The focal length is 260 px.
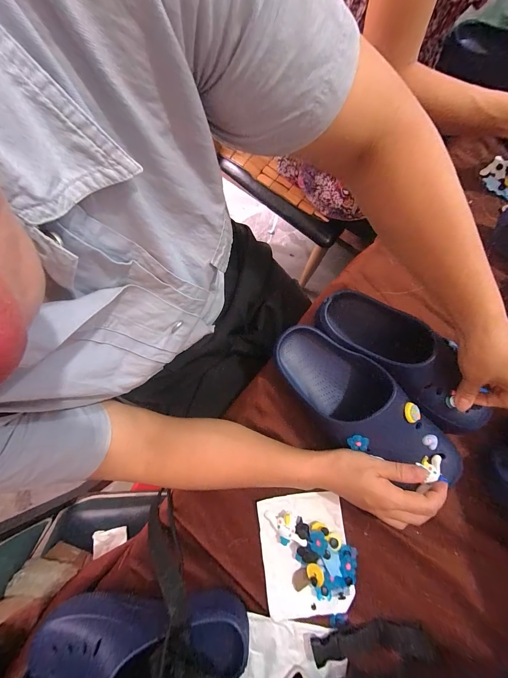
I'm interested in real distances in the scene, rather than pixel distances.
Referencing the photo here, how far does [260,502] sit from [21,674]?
1.333ft

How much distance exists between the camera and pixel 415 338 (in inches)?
13.85

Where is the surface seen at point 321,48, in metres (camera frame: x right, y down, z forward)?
(0.041, -0.177, 0.159)

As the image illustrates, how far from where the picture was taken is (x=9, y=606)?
15.93 inches

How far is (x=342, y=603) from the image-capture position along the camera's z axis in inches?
13.61

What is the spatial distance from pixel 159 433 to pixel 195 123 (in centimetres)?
32.7

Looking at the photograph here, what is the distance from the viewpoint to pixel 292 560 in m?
0.36

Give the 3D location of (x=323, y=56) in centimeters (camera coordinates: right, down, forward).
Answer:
(4.3, -17.6, 16.3)

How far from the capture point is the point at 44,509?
0.50 metres

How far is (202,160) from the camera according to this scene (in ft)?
0.64

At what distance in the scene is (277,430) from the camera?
15.16 inches

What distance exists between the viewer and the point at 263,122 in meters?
0.19

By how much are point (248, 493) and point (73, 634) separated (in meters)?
0.25

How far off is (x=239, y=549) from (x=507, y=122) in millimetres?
696

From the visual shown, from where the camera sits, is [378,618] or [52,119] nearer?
[52,119]

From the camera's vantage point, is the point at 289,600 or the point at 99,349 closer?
the point at 99,349

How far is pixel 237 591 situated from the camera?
0.35 meters

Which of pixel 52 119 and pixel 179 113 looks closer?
pixel 52 119

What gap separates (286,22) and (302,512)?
479 mm

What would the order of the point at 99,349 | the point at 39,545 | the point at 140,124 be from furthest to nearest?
the point at 39,545
the point at 99,349
the point at 140,124

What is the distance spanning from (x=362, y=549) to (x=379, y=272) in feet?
1.35

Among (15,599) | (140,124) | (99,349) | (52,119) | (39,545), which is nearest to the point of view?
(52,119)

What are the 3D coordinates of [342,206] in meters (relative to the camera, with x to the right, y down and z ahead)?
(0.196, -0.294, 0.580)
